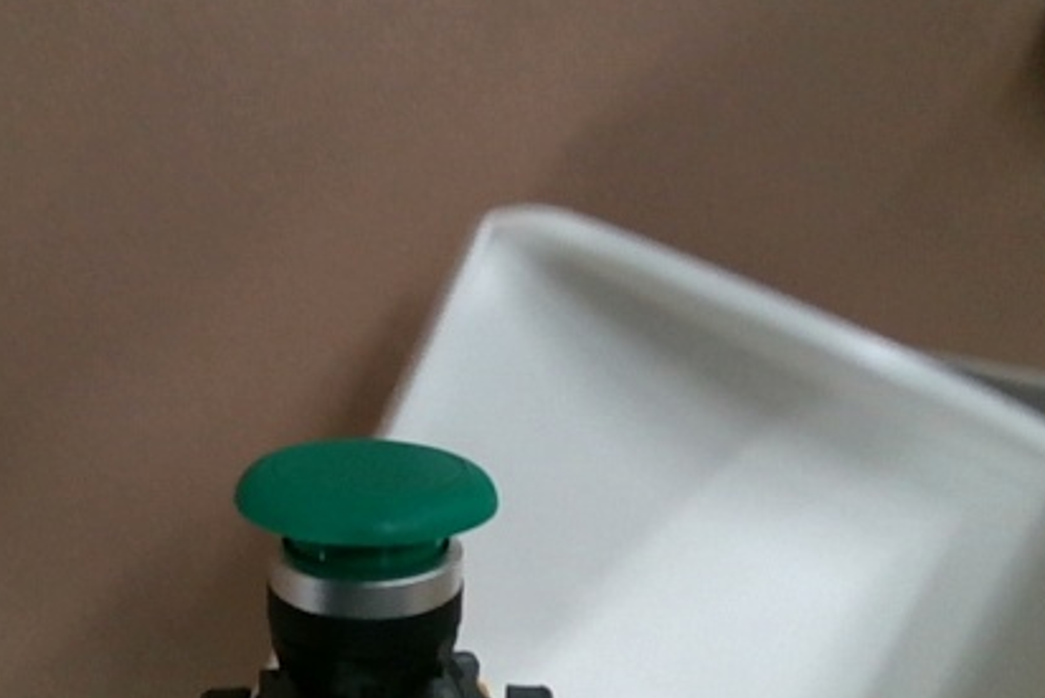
Prompt: Set the gripper width for the green cap: how wide is it?
Response: about 0.036 metres

Prompt: Looking at this photo, what's the depth of the green cap?
Response: about 0.134 metres

